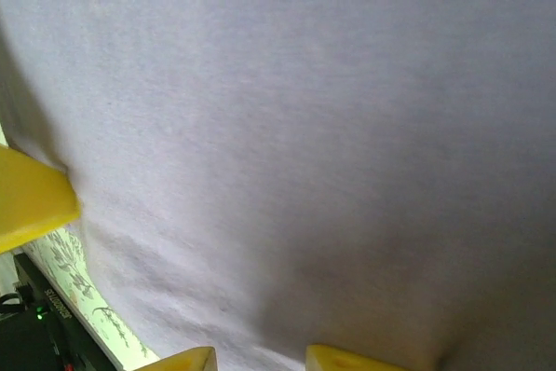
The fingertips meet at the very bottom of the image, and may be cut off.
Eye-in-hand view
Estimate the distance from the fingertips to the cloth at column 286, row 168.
Close to 50 millimetres.

